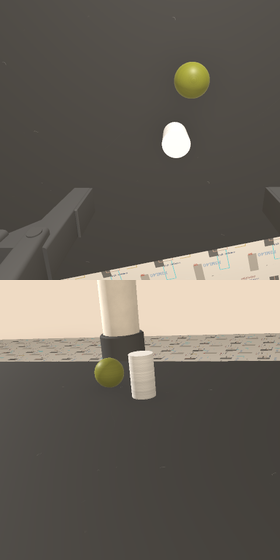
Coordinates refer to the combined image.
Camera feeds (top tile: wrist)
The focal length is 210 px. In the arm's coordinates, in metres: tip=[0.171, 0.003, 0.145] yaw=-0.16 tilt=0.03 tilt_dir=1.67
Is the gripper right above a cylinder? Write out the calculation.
Cylinder: pixel (175, 140)
Where the gripper would land: (173, 141)
Error right in the picture ≈ 0.002 m
Error up in the picture ≈ 0.000 m
Picture right, in the arm's axes = (cos(yaw), sin(yaw)) = (cos(-0.16), sin(-0.16)) = (0.987, -0.159)
Picture up, in the arm's axes = (-sin(yaw), cos(yaw)) = (0.159, 0.987)
Move = error right × picture right + error up × picture up = 0.002 × (0.987, -0.159) + 0.000 × (0.159, 0.987) = (0.002, 0.000) m
Goal = tip + move = (0.171, 0.003) + (0.002, 0.000) = (0.173, 0.003) m
Length of the move = √(0.002² + 0.000²) = 0.002 m
Lined up (within 0.02 m)? 0.002 < 0.02, so yes
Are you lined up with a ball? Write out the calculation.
Ball: pixel (192, 80)
Where the gripper would land: (173, 141)
Error right in the picture ≈ 0.019 m
Error up in the picture ≈ 0.062 m
Picture right, in the arm's axes = (cos(yaw), sin(yaw)) = (cos(-0.16), sin(-0.16)) = (0.987, -0.159)
Picture up, in the arm's axes = (-sin(yaw), cos(yaw)) = (0.159, 0.987)
Move = error right × picture right + error up × picture up = 0.019 × (0.987, -0.159) + 0.062 × (0.159, 0.987) = (0.029, 0.058) m
Goal = tip + move = (0.171, 0.003) + (0.029, 0.058) = (0.200, 0.061) m
Length of the move = √(0.029² + 0.058²) = 0.065 m
Lined up (within 0.02 m)? 0.065 ≥ 0.02, so no
